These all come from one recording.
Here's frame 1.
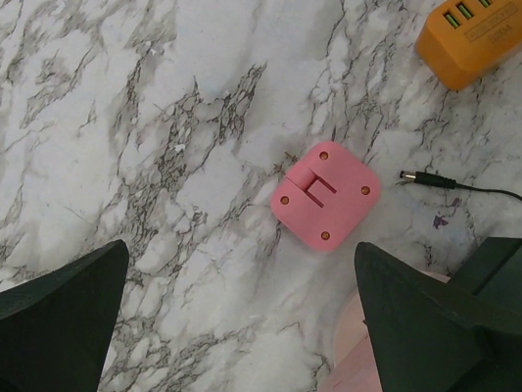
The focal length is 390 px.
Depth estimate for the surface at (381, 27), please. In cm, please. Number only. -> 28.3
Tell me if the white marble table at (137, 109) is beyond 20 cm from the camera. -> Yes.
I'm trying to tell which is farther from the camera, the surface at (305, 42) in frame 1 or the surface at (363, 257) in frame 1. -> surface at (305, 42) in frame 1
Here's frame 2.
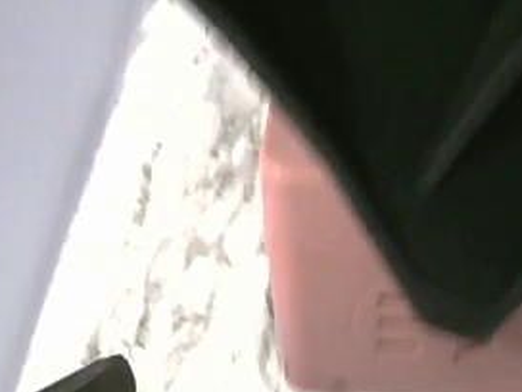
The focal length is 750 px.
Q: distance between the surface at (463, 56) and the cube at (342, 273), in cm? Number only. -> 5.5
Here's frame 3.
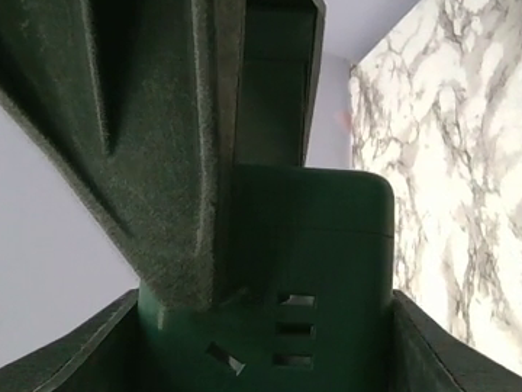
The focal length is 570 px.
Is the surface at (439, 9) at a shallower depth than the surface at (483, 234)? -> No.
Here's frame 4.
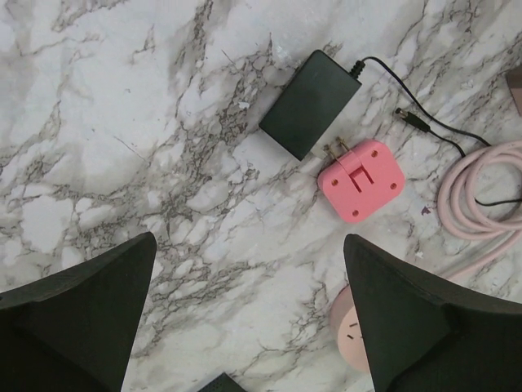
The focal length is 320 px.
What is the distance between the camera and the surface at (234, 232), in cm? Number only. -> 29.6
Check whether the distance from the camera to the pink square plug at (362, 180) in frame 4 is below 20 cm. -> No.
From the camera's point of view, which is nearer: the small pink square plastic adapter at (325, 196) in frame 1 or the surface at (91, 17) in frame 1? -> small pink square plastic adapter at (325, 196) in frame 1
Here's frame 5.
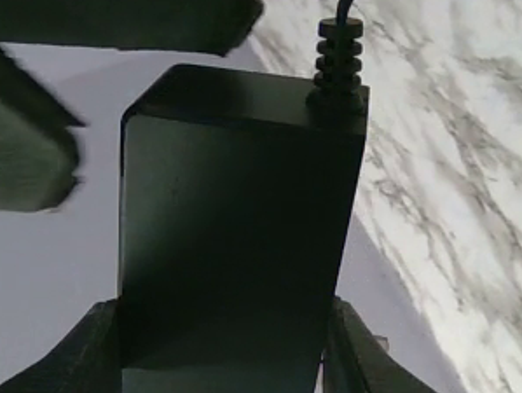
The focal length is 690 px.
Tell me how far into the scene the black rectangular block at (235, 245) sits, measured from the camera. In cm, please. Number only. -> 12.8
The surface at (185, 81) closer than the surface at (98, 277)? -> Yes.
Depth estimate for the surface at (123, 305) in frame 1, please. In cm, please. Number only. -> 29.5
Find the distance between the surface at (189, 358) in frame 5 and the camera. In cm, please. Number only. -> 14.2
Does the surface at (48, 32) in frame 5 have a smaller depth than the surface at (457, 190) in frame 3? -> Yes.
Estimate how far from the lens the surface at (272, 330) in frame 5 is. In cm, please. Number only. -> 13.5
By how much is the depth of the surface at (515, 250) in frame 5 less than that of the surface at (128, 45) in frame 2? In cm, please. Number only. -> 20.9
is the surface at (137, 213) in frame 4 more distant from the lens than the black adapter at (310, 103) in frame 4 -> Yes.
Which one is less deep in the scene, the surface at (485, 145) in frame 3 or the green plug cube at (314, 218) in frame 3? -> green plug cube at (314, 218) in frame 3
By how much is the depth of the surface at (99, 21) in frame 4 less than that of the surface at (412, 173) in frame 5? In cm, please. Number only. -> 34.4
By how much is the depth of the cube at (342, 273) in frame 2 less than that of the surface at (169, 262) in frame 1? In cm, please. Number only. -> 16.3
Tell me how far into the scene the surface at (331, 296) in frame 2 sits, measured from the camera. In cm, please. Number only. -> 13.4
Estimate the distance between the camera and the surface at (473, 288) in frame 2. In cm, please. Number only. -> 10.9
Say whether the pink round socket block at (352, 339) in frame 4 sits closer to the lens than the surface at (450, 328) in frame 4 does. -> No.
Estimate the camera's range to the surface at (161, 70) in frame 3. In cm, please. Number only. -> 10.2
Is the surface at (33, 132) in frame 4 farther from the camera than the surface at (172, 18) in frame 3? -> Yes.
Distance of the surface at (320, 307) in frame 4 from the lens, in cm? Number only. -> 32.7
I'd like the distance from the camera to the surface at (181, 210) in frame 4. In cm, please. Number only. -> 28.7
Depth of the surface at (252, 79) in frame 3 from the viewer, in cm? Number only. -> 18.7
